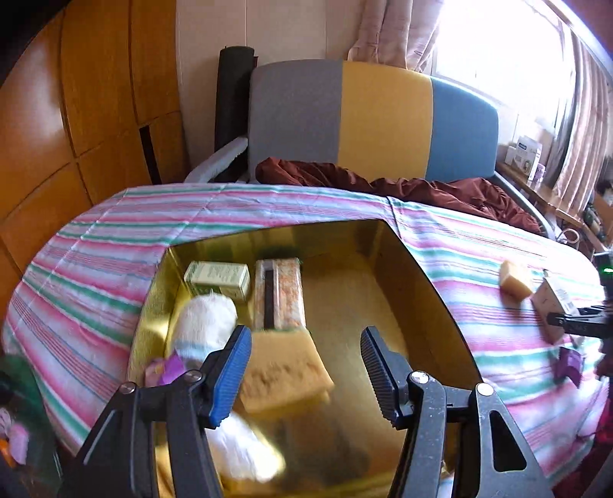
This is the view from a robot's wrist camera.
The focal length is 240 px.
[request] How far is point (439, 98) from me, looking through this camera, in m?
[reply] 0.648
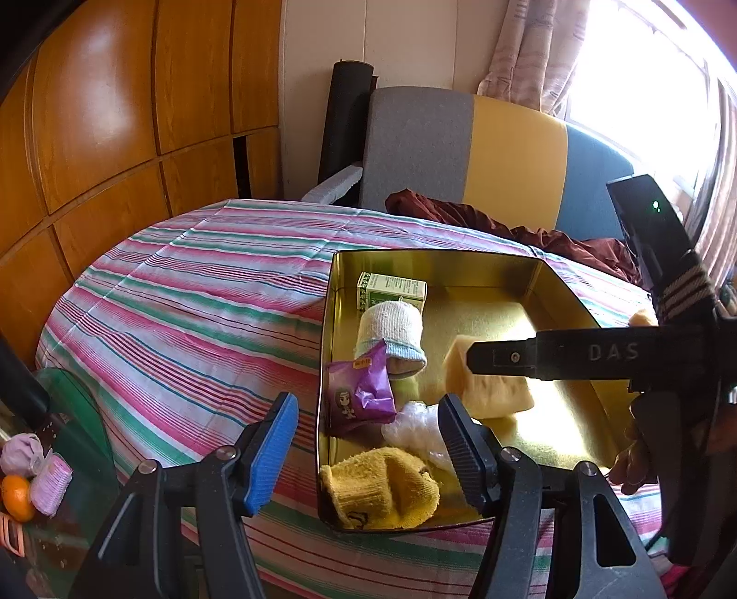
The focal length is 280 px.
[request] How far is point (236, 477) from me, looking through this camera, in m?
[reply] 0.067
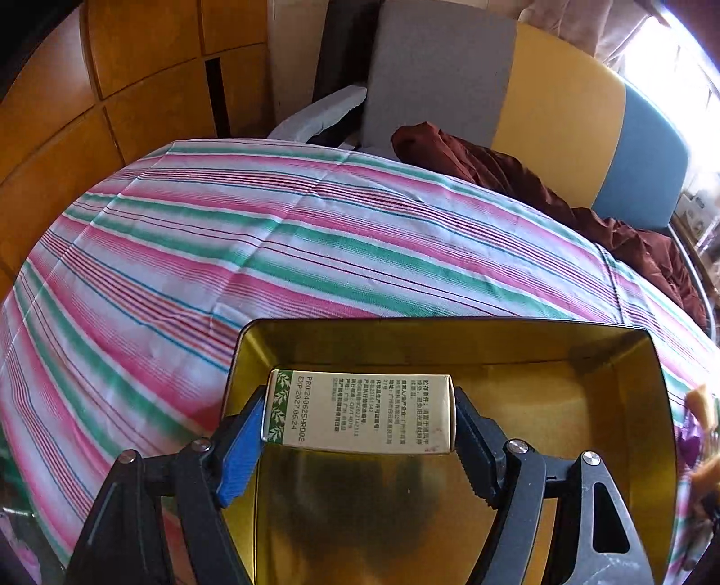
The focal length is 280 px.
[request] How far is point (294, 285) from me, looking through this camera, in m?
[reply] 0.189
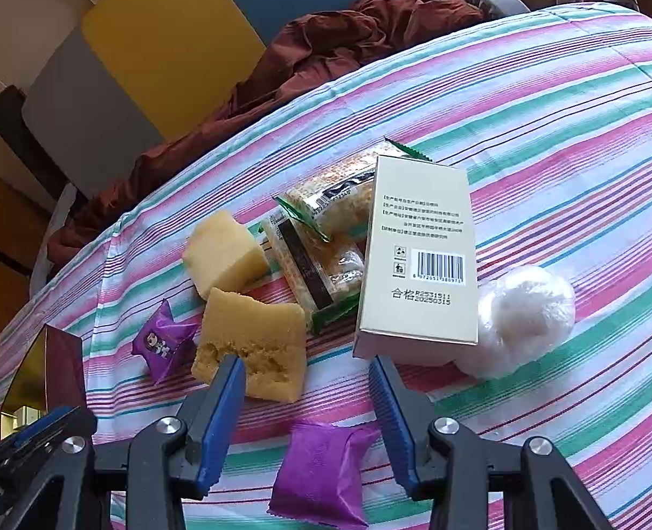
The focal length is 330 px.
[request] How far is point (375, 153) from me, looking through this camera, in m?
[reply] 0.225
